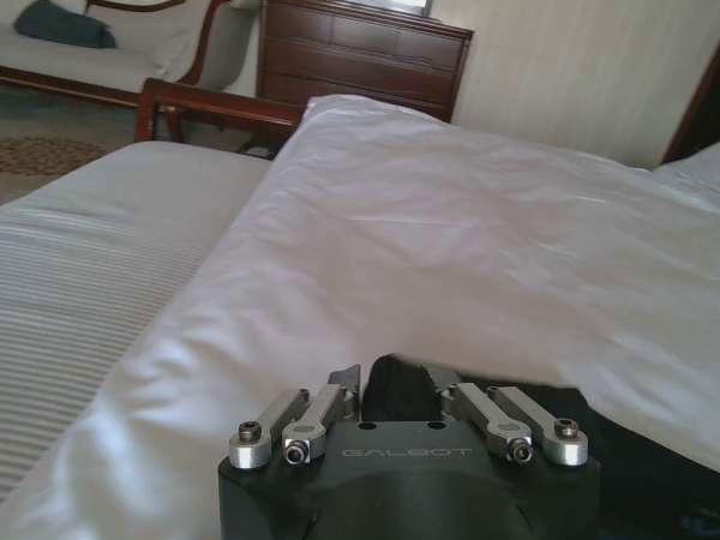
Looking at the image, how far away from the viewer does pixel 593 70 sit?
2953 millimetres

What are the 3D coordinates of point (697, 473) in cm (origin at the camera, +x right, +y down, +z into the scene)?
(21.7, 13.1, 29.8)

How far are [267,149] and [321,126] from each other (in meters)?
1.813

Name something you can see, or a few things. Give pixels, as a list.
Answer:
- black fabric [401,388]

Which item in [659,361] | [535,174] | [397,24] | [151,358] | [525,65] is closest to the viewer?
[151,358]

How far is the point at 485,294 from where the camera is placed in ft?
1.528

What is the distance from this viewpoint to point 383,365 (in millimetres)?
316

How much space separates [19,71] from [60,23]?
42.3 centimetres

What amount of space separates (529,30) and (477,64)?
35.9 cm

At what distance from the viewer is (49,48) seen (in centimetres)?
258.1

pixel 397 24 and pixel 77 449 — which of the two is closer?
pixel 77 449

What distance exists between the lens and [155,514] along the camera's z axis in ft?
0.738

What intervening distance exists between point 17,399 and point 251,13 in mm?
2660

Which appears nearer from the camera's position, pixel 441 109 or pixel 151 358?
pixel 151 358

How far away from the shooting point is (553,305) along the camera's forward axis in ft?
1.570

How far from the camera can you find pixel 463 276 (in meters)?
0.499

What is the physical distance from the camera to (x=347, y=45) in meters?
2.586

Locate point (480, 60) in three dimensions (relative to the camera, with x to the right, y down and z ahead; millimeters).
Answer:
(764, -1325, 2982)
